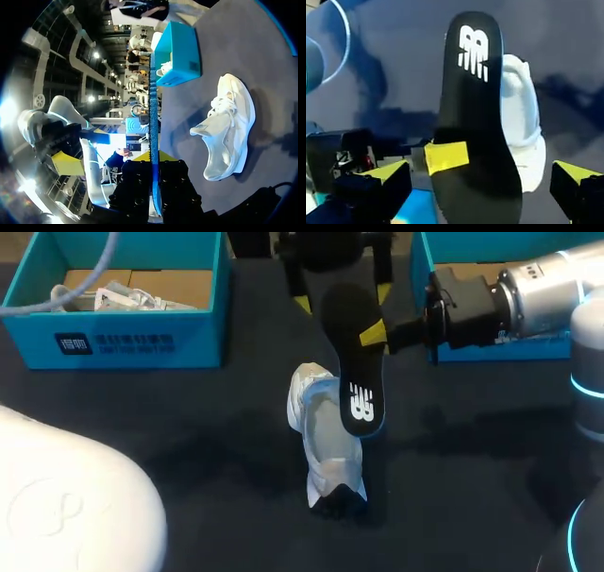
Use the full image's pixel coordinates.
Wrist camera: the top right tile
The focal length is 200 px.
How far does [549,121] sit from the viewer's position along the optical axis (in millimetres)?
398

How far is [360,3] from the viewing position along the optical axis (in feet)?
1.75

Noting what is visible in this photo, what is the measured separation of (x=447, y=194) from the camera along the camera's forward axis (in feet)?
0.62

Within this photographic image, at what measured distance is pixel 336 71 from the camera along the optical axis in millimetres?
575

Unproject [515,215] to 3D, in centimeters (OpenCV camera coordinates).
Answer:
(5.8, 10.9, 17.9)

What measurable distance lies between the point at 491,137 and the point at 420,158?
0.219ft

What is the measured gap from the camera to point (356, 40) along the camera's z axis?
54.3 cm

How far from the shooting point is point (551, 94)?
39.1 centimetres

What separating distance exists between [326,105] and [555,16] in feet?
2.49

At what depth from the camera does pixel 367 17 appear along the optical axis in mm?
525

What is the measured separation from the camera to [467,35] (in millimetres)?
191

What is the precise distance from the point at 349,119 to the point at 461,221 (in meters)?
0.52

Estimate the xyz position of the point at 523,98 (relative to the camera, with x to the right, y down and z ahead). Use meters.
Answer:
(0.120, -0.022, 0.337)

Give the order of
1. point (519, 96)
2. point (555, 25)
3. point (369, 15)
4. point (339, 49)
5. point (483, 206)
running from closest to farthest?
point (483, 206) < point (519, 96) < point (555, 25) < point (369, 15) < point (339, 49)

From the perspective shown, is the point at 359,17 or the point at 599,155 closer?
the point at 599,155

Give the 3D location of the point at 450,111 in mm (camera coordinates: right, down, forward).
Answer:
(-4, -1, 187)

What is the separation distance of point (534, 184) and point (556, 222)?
0.18 meters

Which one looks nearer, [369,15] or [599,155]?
[599,155]

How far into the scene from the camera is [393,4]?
49.3 centimetres

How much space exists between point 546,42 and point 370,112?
1.622 feet

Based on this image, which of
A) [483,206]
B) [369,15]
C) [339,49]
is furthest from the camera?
[339,49]

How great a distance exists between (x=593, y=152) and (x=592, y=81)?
16.4cm

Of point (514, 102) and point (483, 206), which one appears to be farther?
point (514, 102)
